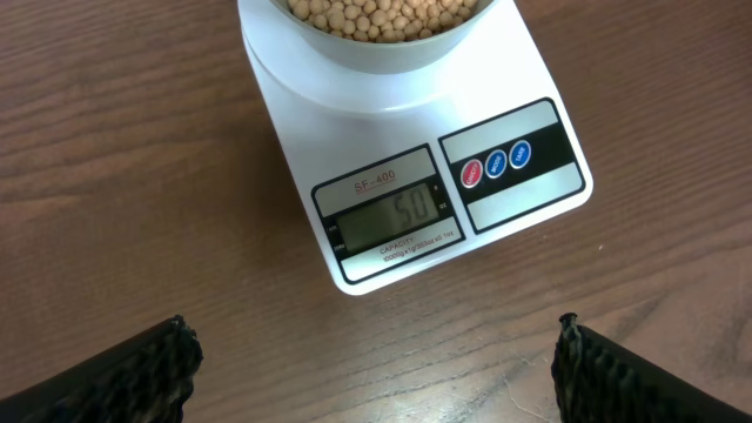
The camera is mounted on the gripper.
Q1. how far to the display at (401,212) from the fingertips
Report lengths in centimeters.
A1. 11.4 centimeters

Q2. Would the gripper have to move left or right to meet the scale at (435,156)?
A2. Right

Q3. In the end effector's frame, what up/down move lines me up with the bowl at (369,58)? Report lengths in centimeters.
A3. Up by 5.9 centimeters

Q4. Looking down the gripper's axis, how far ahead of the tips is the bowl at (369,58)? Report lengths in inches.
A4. 4.4 inches

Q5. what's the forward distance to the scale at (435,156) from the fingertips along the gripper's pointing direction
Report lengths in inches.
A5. 5.0 inches

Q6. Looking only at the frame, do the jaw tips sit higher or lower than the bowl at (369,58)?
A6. Lower

